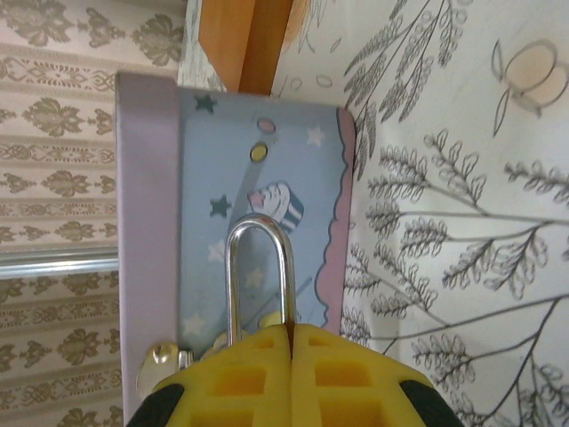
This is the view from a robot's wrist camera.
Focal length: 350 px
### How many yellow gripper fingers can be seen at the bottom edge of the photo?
Two

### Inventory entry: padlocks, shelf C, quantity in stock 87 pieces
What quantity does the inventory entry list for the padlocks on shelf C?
87 pieces

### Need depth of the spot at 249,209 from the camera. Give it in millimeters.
110 mm.

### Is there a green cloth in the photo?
No, there is no green cloth in the photo.

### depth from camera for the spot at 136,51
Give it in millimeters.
441 mm.

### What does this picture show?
A yellow gripper is at a U-shaped metal loop in front of a blue and pink surface with stars and a cupcake, beside a white leaf-patterned covering and floral-patterned wall.

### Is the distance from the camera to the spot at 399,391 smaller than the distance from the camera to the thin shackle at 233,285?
Yes.

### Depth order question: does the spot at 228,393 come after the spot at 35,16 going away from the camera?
No.

